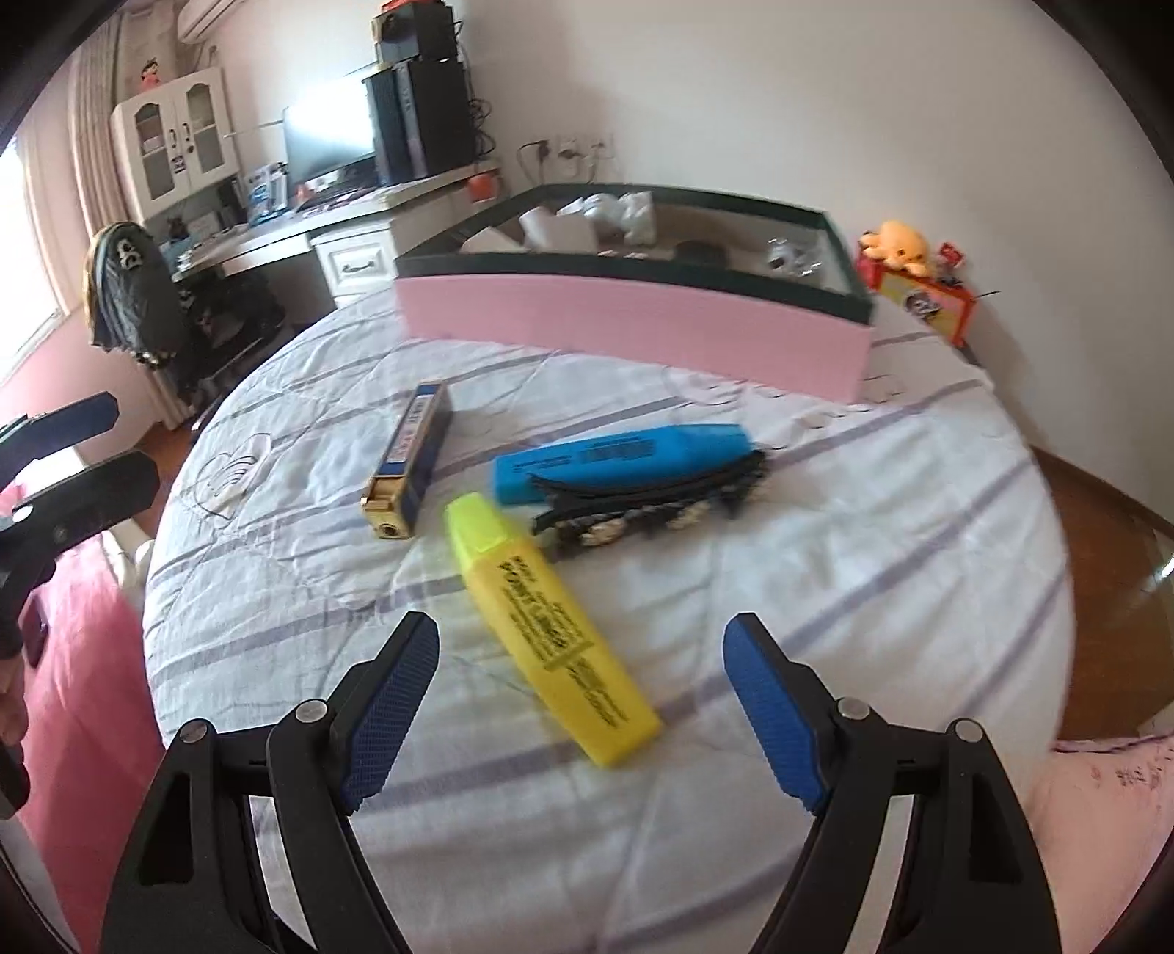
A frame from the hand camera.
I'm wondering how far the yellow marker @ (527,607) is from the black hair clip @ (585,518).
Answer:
4.0cm
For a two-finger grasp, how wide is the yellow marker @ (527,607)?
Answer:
2.4cm
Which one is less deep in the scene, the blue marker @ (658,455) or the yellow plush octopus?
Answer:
the blue marker
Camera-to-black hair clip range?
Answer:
15.5cm
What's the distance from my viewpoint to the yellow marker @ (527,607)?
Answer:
13.0cm
